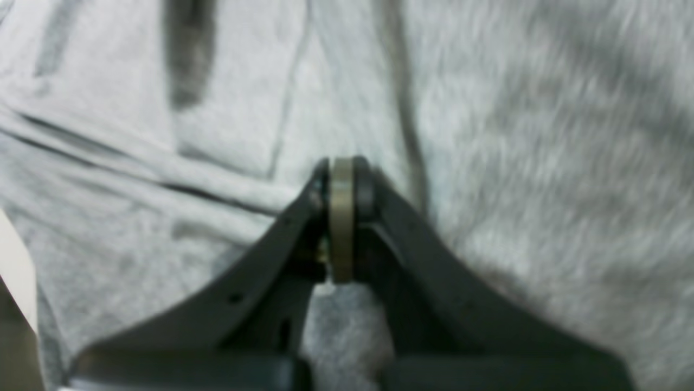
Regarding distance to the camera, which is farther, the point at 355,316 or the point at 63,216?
the point at 63,216

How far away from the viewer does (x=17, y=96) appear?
0.658ft

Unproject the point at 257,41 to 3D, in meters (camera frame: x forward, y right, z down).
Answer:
(0.142, -0.043, -0.074)

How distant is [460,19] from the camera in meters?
0.113

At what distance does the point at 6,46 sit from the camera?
0.209 metres

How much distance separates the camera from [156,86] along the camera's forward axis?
0.528 ft

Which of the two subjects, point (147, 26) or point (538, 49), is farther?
point (147, 26)

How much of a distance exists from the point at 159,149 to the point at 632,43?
0.676 feet

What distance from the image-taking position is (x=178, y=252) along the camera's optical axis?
0.156m

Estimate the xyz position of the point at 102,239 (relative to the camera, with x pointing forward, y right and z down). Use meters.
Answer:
(0.173, -0.144, 0.026)

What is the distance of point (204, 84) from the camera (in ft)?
0.496

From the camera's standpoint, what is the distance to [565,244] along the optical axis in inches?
4.07

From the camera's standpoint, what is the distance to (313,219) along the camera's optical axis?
0.290 ft

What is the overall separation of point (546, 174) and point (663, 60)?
1.89 inches

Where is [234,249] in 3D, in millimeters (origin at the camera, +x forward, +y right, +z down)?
(145, -55, 26)

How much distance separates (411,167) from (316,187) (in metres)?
0.043

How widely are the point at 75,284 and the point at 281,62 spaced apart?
173mm

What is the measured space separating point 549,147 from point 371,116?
66 millimetres

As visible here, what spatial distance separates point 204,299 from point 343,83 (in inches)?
3.95

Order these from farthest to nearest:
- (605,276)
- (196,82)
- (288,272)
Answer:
(196,82) → (605,276) → (288,272)

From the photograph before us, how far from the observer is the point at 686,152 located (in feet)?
0.302

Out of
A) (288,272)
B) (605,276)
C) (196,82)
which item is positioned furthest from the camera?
(196,82)
